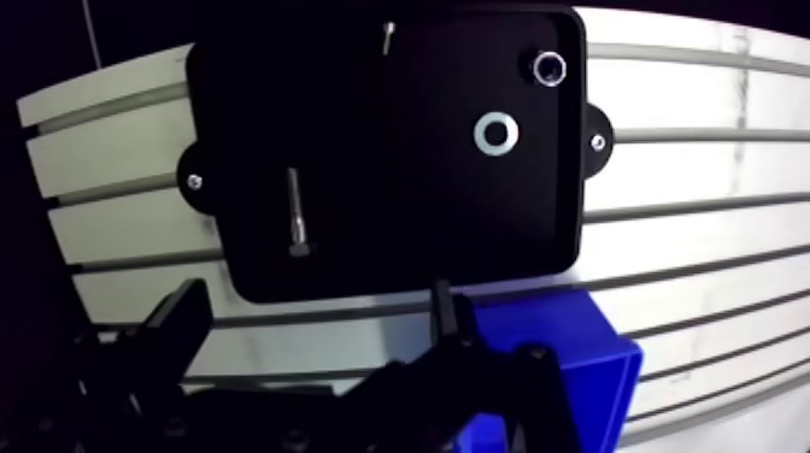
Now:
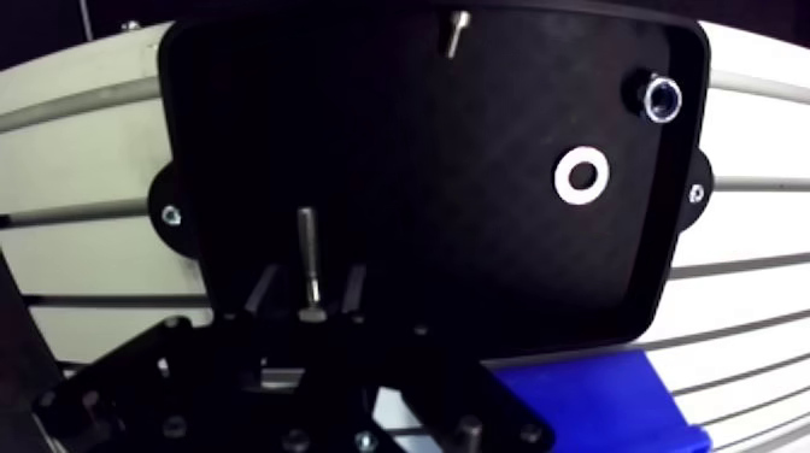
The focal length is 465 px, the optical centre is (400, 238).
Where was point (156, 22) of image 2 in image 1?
[181, 43]
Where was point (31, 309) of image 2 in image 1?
[74, 277]
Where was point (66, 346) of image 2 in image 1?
[102, 308]
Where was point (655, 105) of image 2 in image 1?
[546, 74]
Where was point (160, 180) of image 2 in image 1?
[187, 155]
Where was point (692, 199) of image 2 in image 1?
[595, 147]
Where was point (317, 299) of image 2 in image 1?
[302, 238]
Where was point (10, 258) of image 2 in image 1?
[58, 232]
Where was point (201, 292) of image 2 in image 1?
[217, 245]
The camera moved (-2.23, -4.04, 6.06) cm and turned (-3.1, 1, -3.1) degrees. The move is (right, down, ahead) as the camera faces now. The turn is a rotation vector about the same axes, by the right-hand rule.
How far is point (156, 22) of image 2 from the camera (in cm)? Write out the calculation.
Match in image 1: (181, 43)
Lens distortion: too large to triangulate
Depth by eye ≈ 14.1 cm
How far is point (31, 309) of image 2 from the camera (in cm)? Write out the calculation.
Match in image 1: (74, 277)
Lens distortion: too large to triangulate
Depth by eye ≈ 20.2 cm
